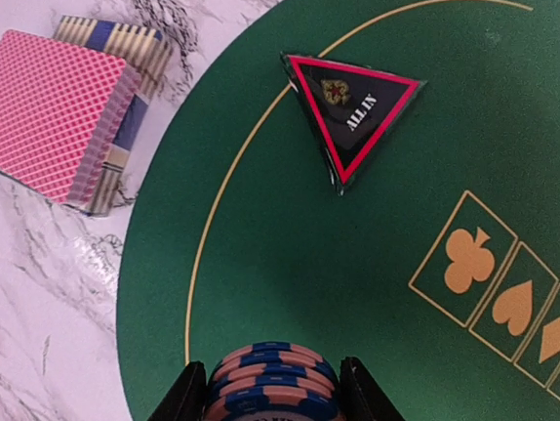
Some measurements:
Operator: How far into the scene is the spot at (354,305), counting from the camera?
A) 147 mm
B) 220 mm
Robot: A
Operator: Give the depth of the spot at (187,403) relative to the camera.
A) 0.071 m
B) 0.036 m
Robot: A
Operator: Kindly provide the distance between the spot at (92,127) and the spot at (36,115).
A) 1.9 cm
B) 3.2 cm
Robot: B
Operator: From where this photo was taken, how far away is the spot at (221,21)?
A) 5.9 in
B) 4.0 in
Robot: A
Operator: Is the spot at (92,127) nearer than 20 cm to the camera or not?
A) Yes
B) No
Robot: A
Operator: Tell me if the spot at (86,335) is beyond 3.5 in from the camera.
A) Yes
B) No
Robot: A
